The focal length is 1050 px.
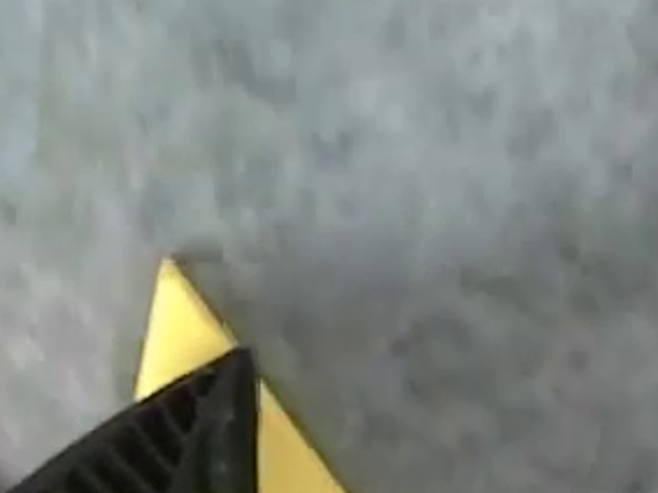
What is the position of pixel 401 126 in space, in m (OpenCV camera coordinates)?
(0.008, -0.013, 0.118)

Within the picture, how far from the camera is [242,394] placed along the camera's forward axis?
12.0cm

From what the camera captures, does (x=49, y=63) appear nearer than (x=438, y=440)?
Yes

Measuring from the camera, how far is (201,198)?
0.118 meters

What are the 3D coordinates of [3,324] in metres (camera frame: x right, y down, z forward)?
(-0.037, 0.009, 0.119)

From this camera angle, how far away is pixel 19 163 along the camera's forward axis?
0.113 meters

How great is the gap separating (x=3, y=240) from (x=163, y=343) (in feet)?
0.069

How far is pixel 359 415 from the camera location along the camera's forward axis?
13.0 centimetres

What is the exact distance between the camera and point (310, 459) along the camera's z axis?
128mm

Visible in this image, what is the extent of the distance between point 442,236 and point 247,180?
24 millimetres

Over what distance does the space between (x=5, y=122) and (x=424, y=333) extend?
54 mm

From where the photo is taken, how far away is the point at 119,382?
12.3 cm

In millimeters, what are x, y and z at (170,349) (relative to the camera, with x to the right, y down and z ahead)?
(-18, 12, 120)

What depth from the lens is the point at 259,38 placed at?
0.113 m

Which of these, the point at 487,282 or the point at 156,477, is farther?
the point at 487,282

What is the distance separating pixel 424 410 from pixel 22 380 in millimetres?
48

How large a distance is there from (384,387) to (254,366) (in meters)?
0.017

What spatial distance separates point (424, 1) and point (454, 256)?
3.0 cm

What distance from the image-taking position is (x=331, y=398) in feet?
0.421

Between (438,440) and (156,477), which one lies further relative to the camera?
(438,440)

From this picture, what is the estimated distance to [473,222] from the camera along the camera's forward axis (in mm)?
124
